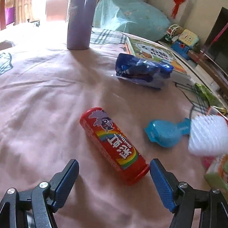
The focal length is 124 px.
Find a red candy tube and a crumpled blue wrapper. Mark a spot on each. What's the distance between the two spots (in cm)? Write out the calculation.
Red candy tube: pixel (112, 141), depth ≈ 12.0 cm
Crumpled blue wrapper: pixel (143, 70), depth ≈ 17.8 cm
Offset in the image plane ≈ 11.5 cm
Depth offset = 17.8 - 12.0 = 5.8 cm
Straight-line distance = sqrt(offset in the image plane^2 + depth offset^2) = sqrt(11.5^2 + 5.8^2) = 12.9 cm
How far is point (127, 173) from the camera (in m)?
0.111
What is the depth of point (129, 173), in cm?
11.1
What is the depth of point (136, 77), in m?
0.191
